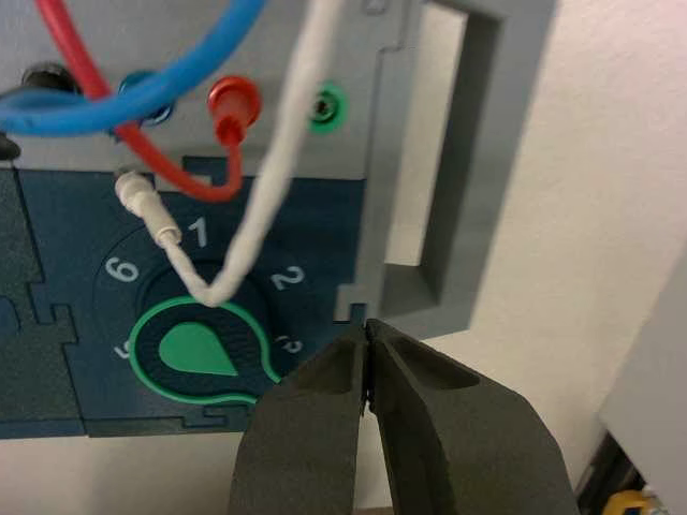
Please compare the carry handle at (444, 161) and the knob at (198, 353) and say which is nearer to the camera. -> The knob
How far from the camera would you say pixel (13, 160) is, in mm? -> 123 millimeters
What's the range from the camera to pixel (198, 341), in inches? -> 5.3 inches
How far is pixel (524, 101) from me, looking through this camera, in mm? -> 134 millimeters
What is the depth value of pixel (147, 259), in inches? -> 5.6 inches
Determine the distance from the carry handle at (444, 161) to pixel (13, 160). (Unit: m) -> 0.133 meters
